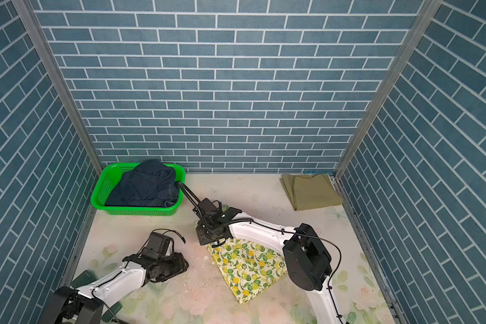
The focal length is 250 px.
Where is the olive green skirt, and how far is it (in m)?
(315, 191), 1.154 m
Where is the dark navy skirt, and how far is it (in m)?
(152, 183), 1.109 m
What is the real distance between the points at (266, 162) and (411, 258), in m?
0.682
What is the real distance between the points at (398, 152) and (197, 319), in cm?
90.8
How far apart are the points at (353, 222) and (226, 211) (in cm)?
72.8
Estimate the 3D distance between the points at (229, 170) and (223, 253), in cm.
48.8
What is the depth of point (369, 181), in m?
1.045
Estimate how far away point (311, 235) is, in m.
0.566
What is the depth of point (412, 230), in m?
0.816
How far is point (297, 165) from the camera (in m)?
1.255
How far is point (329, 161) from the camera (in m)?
1.237
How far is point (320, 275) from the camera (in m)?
0.565
